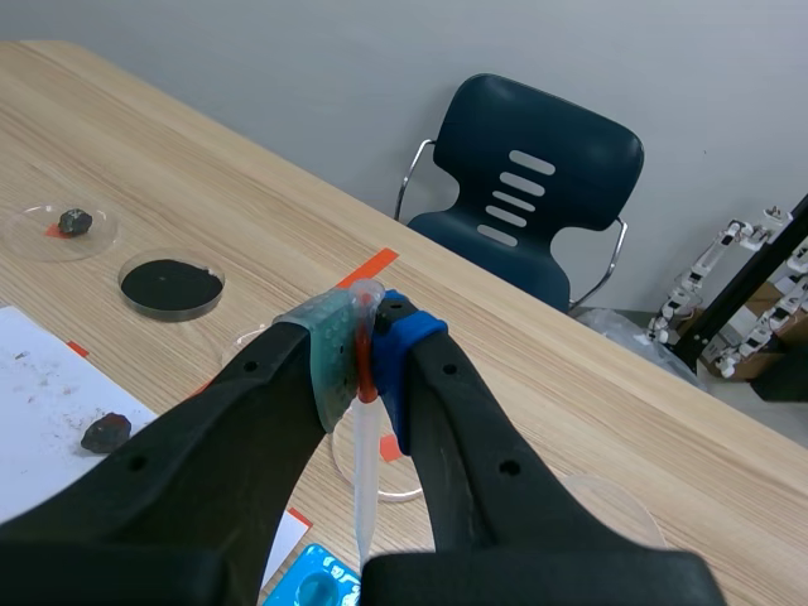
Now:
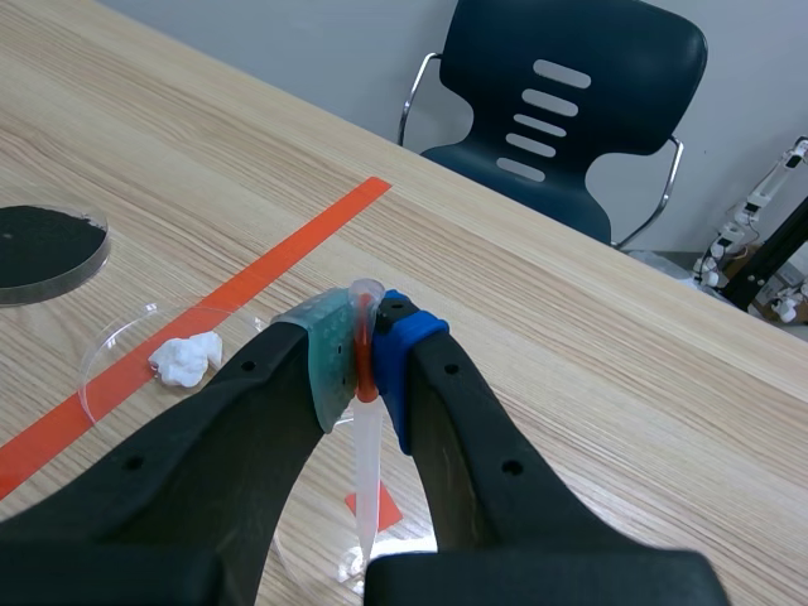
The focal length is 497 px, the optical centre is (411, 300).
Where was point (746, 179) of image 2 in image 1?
[690, 252]
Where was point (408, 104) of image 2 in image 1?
[407, 178]
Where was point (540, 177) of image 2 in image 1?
[514, 242]
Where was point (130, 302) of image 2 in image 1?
[240, 324]
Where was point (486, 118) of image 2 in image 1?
[470, 192]
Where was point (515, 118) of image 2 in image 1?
[494, 194]
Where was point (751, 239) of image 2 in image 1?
[696, 303]
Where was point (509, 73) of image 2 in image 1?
[489, 159]
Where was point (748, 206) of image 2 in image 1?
[692, 275]
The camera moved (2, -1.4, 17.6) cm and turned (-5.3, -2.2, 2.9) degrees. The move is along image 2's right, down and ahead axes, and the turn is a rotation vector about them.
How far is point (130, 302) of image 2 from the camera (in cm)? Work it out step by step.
Same point in image 1: (240, 324)
Lens distortion: small
Corrected for the turn = (240, 324) rotated by (5.3, 2.2, -2.9) degrees = (261, 286)
Parallax in x = 261 - 130 = 131 px
Pixels from centre = 261 - 411 = -150 px
Depth = (focal length * move right - pixels from centre * move ahead) / parallax = (497 * 2 - (-150) * 17.6) / 131 = (994 - (-2640)) / 131 = 3634 / 131 = 27.7 cm
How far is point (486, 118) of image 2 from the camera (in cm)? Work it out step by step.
Same point in image 1: (470, 192)
Lens distortion: small
Corrected for the turn = (470, 192) rotated by (5.3, 2.2, -2.9) degrees = (484, 139)
Parallax in y = 139 - 118 = 21 px
Pixels from centre = 139 - 300 = -161 px
Depth = (focal length * move down - pixels from centre * move ahead) / parallax = (497 * (-1.4) - (-161) * 17.6) / 21 = (-695.8 - (-2833.6)) / 21 = 2137.8 / 21 = 101.8 cm
